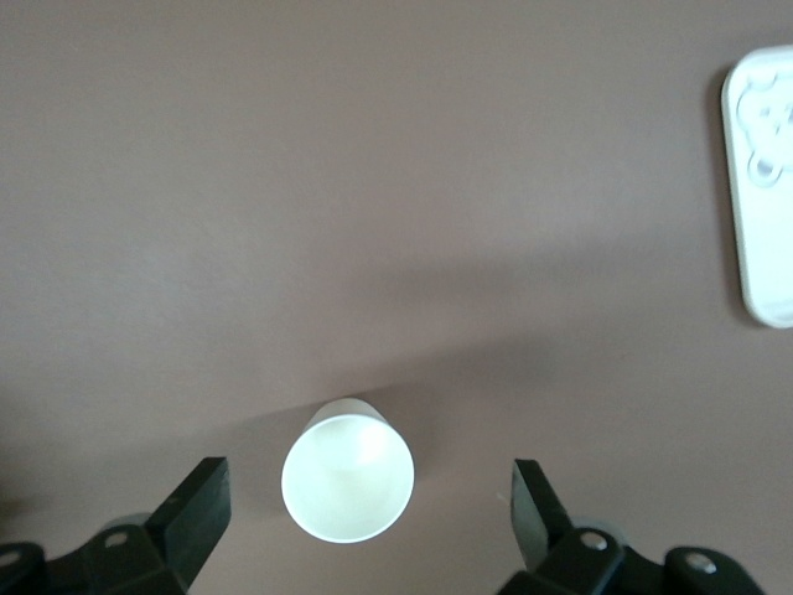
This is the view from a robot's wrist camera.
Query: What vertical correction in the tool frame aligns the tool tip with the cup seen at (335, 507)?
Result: Offset is 80 millimetres down.
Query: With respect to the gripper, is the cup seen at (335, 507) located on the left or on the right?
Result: Left, that's it.
